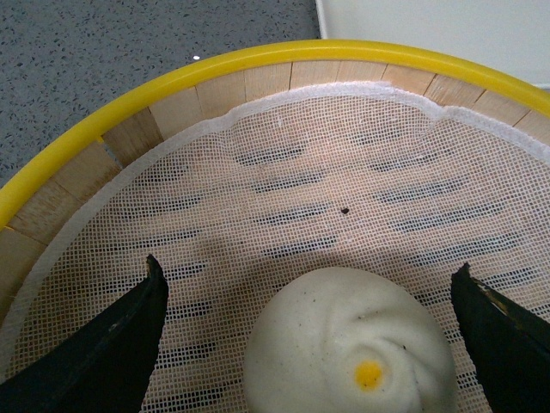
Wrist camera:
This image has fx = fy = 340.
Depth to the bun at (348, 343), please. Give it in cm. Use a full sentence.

In camera coordinates, the bun at (348, 343) has a depth of 8.1 centimeters.

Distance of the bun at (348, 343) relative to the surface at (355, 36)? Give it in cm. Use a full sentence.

The actual distance between the surface at (355, 36) and the bun at (348, 343) is close to 19.5 centimeters.

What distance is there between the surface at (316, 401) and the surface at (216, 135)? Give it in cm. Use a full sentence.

Measured point to point, the surface at (316, 401) and the surface at (216, 135) are 9.4 centimeters apart.

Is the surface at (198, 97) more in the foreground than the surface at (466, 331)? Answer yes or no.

No

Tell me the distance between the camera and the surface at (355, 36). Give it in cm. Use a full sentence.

Measured from the camera, the surface at (355, 36) is 21.2 centimeters away.

